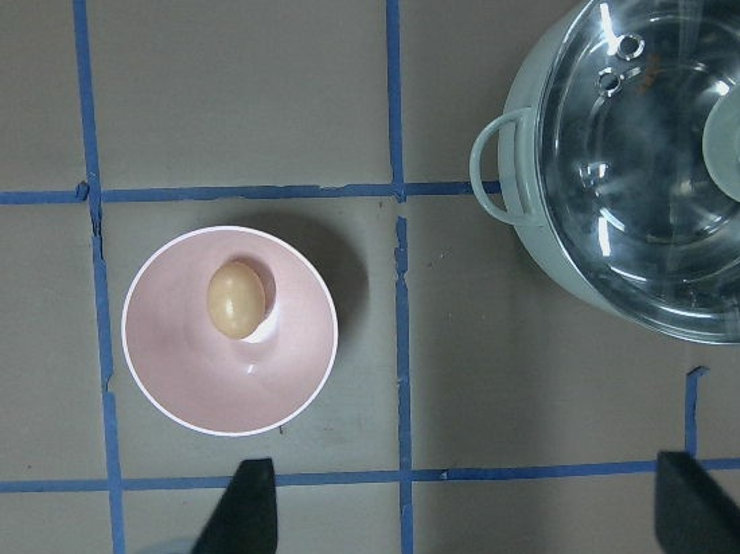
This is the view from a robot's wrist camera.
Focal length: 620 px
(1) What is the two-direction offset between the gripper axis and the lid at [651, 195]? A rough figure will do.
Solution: Right 16 centimetres, up 6 centimetres
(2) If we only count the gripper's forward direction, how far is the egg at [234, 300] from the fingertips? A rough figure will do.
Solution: Roughly 30 centimetres
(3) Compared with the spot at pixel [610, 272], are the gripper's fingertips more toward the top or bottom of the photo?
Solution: Bottom
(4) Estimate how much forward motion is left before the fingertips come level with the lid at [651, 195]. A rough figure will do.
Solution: Roughly 31 centimetres
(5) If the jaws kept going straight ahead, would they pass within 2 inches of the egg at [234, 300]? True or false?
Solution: False
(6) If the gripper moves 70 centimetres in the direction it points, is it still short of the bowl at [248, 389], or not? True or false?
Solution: False
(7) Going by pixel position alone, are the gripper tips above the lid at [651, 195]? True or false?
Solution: False
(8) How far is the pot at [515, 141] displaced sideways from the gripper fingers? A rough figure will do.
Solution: Right 5 centimetres
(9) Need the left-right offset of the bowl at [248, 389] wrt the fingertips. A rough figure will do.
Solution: Left 14 centimetres
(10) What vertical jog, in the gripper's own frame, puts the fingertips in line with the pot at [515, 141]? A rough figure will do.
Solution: Up 10 centimetres
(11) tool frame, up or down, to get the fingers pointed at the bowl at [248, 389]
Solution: Down
